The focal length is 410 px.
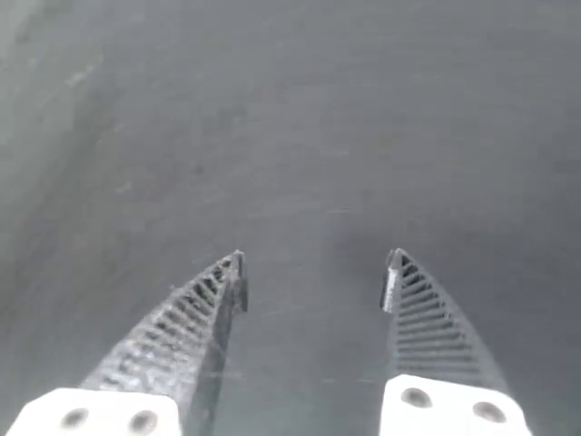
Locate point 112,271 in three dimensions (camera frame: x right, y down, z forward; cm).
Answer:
(-7.5, 2.6, 18.0)

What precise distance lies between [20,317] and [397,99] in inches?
7.48

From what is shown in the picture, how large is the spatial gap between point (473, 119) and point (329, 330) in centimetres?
10.4

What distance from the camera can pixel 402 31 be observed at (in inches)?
7.12

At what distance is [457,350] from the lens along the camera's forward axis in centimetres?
9.1

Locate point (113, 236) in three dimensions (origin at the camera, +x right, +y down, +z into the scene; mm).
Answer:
(-76, 11, 183)

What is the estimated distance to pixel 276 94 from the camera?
18.4cm

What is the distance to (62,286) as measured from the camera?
182 millimetres

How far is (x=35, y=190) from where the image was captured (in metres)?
0.19

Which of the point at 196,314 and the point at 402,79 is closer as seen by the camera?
the point at 196,314

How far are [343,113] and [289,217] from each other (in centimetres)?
5.1

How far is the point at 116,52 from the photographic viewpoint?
200 millimetres

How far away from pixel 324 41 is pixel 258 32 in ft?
0.10

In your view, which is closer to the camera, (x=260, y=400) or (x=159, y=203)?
(x=260, y=400)

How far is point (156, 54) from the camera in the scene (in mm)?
196

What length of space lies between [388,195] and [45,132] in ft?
0.53

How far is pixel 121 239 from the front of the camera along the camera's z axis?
0.18m

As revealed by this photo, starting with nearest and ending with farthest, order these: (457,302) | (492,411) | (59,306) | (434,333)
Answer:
(492,411), (434,333), (457,302), (59,306)

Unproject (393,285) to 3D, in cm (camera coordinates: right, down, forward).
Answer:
(3.0, 2.1, 11.6)

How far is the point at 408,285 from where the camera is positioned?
0.11m

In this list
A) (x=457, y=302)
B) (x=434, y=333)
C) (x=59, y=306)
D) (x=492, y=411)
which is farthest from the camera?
(x=59, y=306)
